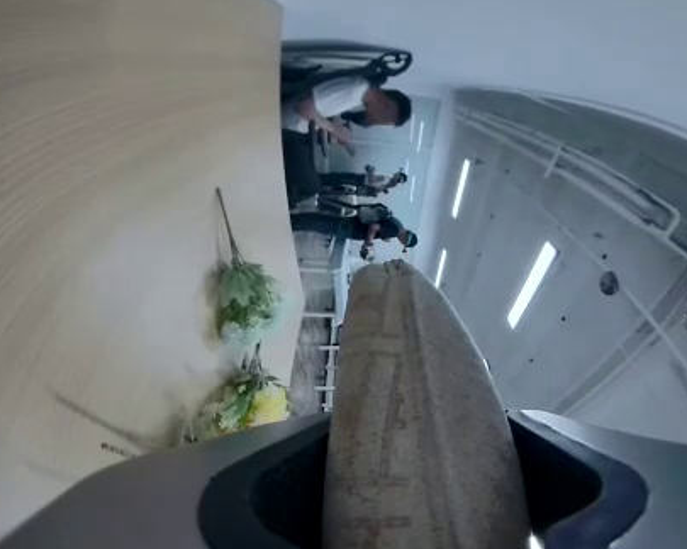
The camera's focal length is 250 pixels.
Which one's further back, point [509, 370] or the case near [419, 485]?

The more distant is point [509, 370].

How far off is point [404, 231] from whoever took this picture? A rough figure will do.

That's 9 ft.

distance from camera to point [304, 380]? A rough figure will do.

It's about 14 ft away.

